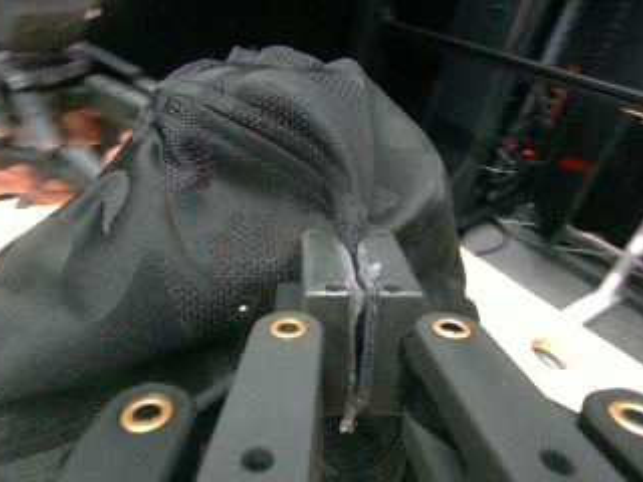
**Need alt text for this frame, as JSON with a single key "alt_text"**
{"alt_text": "Wrist camera view of a dark gripper pinching a dark patterned fabric item above a white surface"}

**Guess how far the point at [328, 233] is from the lens. Tell me briefly.**
4.4 inches.

**Please tell me the depth of the spot near [207, 223] as seen from the camera. Tell me briefly.**
Estimated at 4.2 inches.

**camera to the point at [615, 145] distance pls
Tell me briefly.**
About 58.8 inches.

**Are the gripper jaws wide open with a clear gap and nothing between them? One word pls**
No

**Distance of the spot near [207, 223] relative to the point at [396, 316]? Tell me briefly.**
I'd say 2.1 inches.

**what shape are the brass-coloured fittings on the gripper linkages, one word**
Round

